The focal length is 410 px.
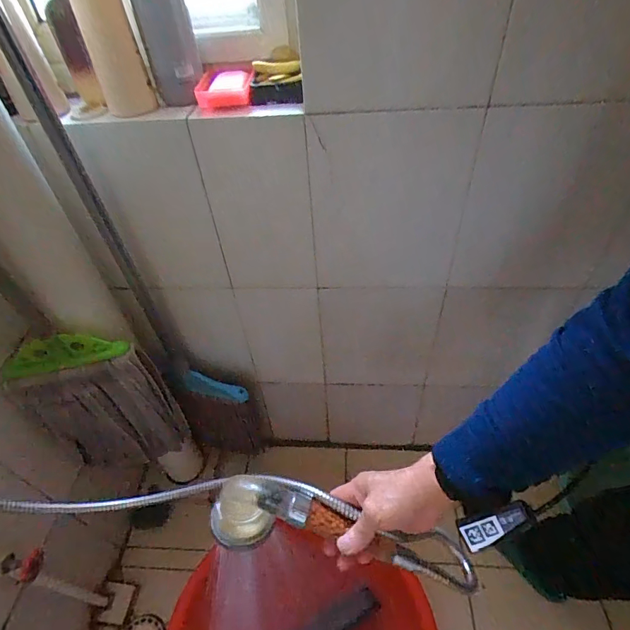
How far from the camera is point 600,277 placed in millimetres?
726

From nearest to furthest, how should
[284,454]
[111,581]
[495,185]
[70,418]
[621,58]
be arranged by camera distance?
[621,58] → [495,185] → [70,418] → [111,581] → [284,454]

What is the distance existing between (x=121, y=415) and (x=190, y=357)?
0.188m

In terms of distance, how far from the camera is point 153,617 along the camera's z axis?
37.05 inches

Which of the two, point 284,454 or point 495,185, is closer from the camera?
point 495,185

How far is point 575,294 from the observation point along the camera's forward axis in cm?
75.0

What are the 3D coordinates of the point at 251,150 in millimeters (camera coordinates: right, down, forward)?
(-97, -252, 624)

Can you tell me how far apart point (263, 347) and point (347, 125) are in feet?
1.736

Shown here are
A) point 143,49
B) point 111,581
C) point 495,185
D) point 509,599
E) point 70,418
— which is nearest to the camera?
point 143,49

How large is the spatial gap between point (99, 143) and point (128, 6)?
19.3cm

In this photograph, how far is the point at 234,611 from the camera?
796 millimetres

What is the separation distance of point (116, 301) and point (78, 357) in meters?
0.128

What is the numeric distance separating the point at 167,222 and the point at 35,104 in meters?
0.237

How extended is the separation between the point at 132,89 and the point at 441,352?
0.762 metres

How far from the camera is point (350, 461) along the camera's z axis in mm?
1222

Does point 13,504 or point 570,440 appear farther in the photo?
point 13,504

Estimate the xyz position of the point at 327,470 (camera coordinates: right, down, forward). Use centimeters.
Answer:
(3.7, 46.4, 121.6)

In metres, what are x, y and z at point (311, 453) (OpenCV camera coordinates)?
(-0.012, 0.411, 1.204)

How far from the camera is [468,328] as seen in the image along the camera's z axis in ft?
2.752

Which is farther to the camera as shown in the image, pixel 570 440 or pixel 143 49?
pixel 143 49

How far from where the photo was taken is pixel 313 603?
0.832 meters

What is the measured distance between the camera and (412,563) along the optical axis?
1.480ft

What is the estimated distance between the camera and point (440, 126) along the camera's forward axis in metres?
0.550
